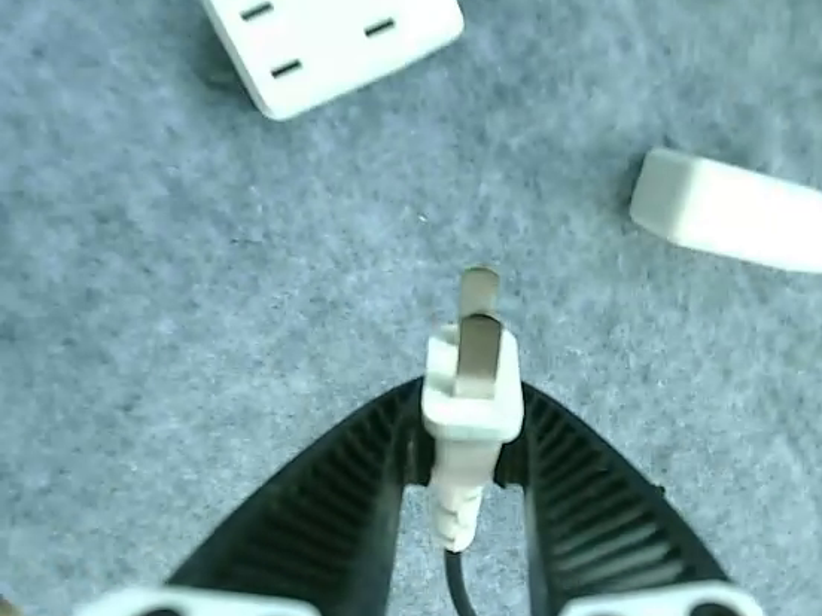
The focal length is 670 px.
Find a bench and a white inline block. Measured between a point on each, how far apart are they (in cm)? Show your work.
Bench: at (148, 286), depth ≈ 15.6 cm
White inline block: at (740, 210), depth ≈ 15.8 cm
Offset in the image plane ≈ 13.9 cm
Depth offset = 15.8 − 15.6 = 0.2 cm
Distance = √(offset in the image plane² + depth offset²) = √(13.9² + 0.2²) = 13.9 cm
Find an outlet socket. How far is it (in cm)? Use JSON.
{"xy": [335, 12], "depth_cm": 13.5}
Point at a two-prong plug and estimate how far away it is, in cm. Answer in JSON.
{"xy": [472, 378], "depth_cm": 11.2}
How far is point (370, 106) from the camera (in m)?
0.16
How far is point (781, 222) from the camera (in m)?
0.16
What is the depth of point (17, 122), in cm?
14.3
